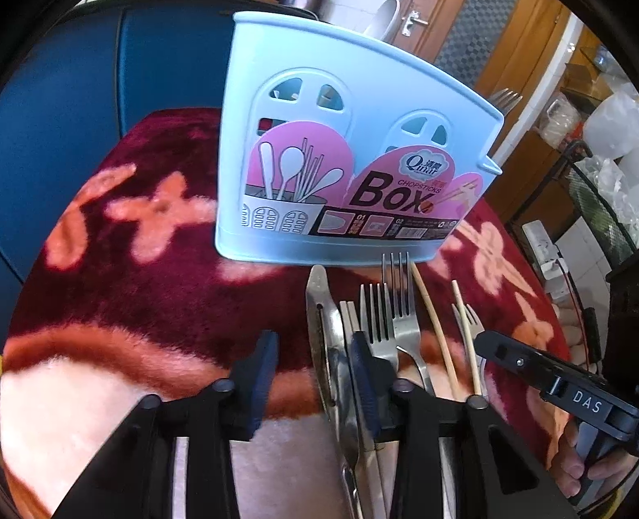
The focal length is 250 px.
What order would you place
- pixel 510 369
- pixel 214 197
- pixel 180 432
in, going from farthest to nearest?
pixel 214 197
pixel 510 369
pixel 180 432

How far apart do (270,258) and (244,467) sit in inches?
4.88

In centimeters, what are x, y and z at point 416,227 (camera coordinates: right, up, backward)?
(6.9, 2.3, -16.9)

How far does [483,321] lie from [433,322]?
67mm

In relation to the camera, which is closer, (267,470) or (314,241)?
(267,470)

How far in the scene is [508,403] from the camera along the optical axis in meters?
0.133

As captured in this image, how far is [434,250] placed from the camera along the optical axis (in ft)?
0.684

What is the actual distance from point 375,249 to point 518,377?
0.174 metres

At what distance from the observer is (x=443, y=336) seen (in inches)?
5.93

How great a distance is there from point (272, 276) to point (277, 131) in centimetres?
8.8

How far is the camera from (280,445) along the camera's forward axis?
92 millimetres

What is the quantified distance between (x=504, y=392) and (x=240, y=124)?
0.805 ft

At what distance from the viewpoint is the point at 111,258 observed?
12.4 cm

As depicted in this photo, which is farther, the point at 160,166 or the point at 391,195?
the point at 160,166

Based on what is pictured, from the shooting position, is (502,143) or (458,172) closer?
(458,172)

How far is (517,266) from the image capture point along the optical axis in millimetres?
277

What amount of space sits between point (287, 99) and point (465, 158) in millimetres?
106

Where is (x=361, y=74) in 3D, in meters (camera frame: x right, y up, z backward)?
(0.017, 0.075, -0.081)

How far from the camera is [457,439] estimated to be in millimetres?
58

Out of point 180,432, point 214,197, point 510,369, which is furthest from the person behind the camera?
point 214,197

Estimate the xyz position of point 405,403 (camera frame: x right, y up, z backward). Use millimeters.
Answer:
(28, -46, -68)

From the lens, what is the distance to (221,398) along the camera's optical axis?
2.65 inches

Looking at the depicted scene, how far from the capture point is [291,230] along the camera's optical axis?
0.484ft
